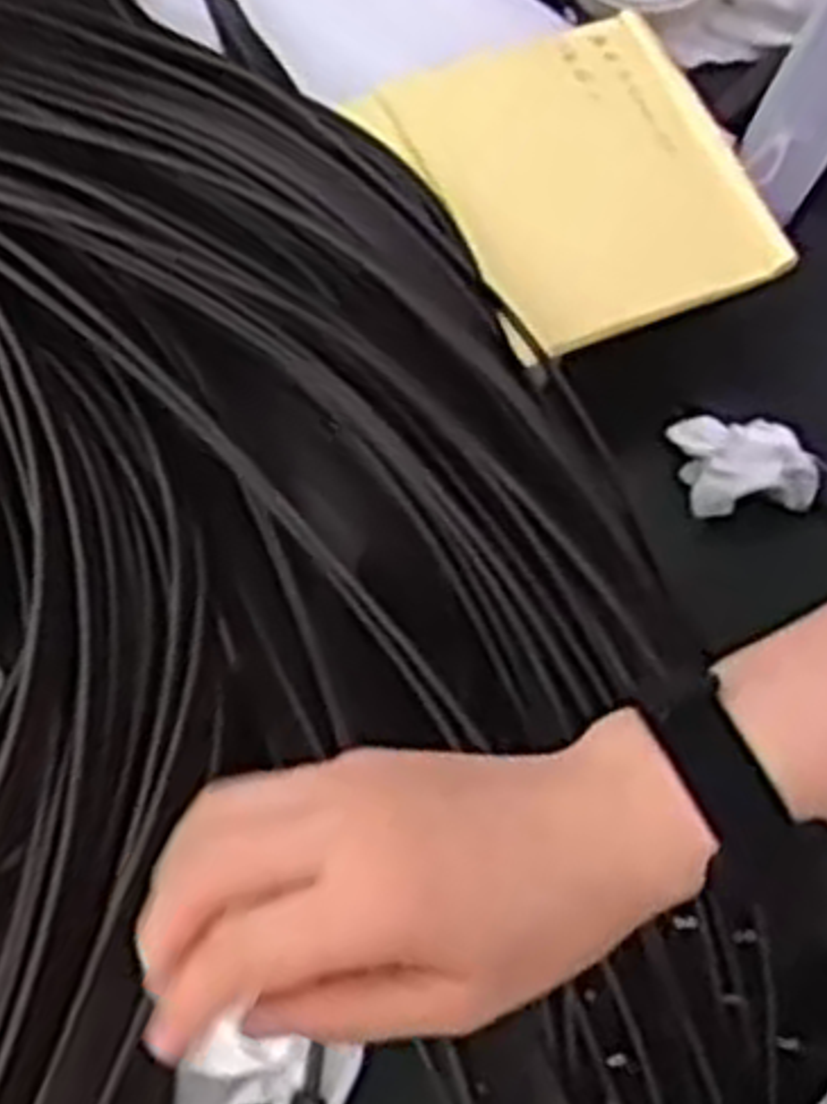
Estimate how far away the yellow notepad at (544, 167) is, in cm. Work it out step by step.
Edge pixels: (349, 107), (793, 264)
Physical span ≈ 20.9 cm
Span in pixels = √((793 - 349)² + (264 - 107)²) = 471 px
Focal length ≈ 1620 px
Distance = focal length × physical span / span in pixels = 1620 × 20.9 / 471 = 71.9 cm
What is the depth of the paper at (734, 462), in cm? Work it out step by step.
Edge pixels: (679, 468), (824, 469)
Physical span ≈ 6.4 cm
Span in pixels = √((824 - 679)² + (469 - 468)²) = 145 px
Distance = focal length × physical span / span in pixels = 1620 × 6.4 / 145 = 71.5 cm
